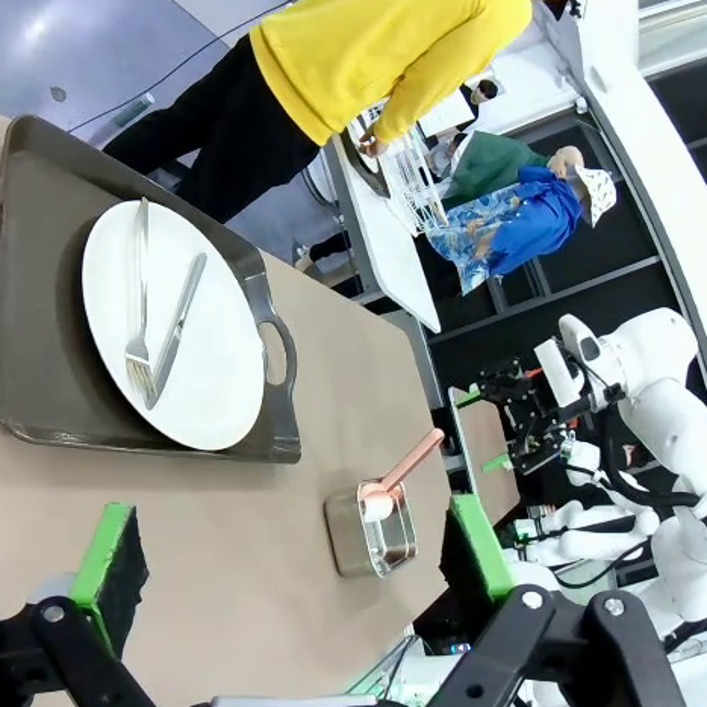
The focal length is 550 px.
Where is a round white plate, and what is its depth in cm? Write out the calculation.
Pixel: (206, 409)
Edge pixels: (114, 208), (231, 444)
Apparent span = √((231 − 114)² + (444 − 208)²) = 263 px
Physical span ≈ 24.9 cm
Depth = focal length × physical span ÷ apparent span = 550 × 24.9 ÷ 263 = 52.1 cm
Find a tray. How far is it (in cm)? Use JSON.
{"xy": [55, 397], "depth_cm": 38.5}
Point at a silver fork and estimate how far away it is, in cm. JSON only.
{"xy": [137, 351], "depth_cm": 46.2}
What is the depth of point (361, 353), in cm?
99.9
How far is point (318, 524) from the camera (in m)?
0.66
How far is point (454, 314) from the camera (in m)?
4.52
